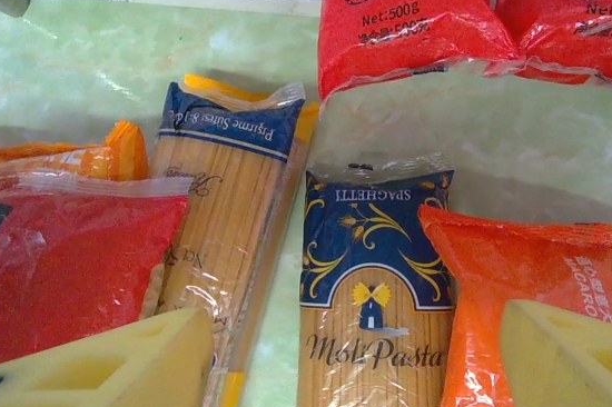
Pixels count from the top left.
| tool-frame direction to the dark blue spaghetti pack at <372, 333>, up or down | down |
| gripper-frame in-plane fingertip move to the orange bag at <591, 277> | 10 cm to the right / 5 cm down |
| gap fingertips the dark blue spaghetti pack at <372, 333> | 12 cm |
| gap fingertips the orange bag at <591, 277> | 14 cm |
